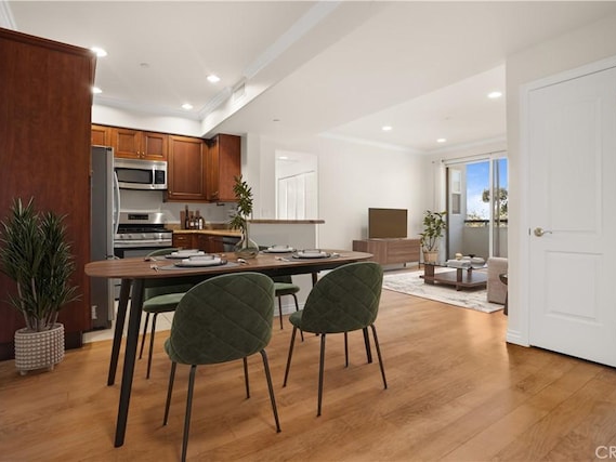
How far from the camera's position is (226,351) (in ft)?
5.01

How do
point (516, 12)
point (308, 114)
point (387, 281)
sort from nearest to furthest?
point (516, 12) → point (308, 114) → point (387, 281)

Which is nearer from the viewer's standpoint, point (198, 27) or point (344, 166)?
point (198, 27)

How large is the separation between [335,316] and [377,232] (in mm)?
5528

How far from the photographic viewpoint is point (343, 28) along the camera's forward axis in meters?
2.53

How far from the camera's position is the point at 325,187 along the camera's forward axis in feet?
22.5

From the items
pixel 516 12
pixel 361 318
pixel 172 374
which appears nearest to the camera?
pixel 172 374

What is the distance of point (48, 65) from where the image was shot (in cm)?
269

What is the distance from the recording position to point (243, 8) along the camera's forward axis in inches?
107

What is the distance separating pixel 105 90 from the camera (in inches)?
175

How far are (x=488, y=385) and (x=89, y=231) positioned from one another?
3071mm

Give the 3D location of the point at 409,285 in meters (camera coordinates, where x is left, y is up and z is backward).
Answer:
(-1.60, -0.85, -5.60)

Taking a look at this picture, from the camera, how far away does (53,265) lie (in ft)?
7.90

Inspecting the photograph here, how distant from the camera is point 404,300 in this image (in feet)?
14.8

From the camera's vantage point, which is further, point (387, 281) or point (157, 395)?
point (387, 281)

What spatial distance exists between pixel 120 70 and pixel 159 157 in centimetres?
150

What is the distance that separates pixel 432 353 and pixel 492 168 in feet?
18.6

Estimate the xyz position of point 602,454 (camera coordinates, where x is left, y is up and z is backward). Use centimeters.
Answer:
(-125, -95, -151)

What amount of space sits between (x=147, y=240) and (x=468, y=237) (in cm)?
661

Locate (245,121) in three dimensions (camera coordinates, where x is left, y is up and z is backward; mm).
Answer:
(830, 1450, -4727)

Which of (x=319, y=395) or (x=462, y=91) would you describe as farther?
(x=462, y=91)

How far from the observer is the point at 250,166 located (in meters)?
5.46

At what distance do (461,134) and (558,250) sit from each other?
4.73 meters
